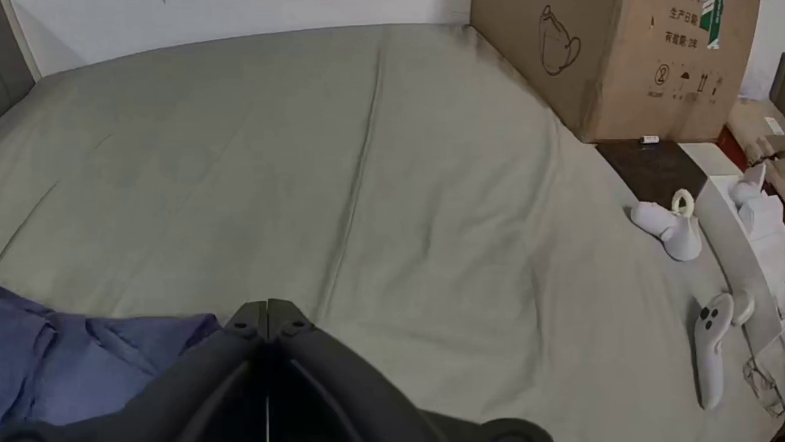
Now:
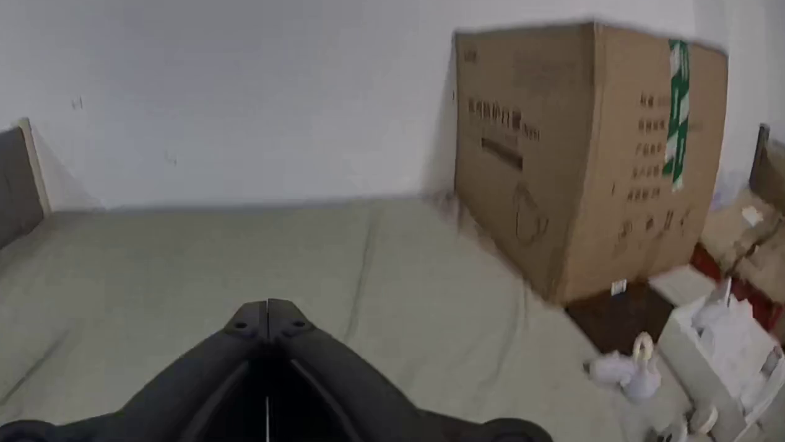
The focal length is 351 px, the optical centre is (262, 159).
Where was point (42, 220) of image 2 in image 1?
[33, 86]
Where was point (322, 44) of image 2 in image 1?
out of view
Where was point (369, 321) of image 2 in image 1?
[386, 139]
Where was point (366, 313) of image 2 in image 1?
[381, 131]
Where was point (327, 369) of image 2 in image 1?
on the gripper
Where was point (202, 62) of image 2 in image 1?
out of view
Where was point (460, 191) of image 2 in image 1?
[477, 22]
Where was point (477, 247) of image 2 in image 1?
[498, 75]
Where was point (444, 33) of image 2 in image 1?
out of view
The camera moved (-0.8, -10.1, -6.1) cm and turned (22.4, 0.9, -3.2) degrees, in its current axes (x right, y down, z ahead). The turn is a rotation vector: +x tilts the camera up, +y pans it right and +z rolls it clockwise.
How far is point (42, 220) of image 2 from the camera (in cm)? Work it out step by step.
In image 1: (33, 86)
Lens distortion: too large to triangulate
Depth: about 119.2 cm
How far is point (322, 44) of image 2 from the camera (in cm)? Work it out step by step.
In image 1: out of view, so can't triangulate
Depth: about 98.3 cm
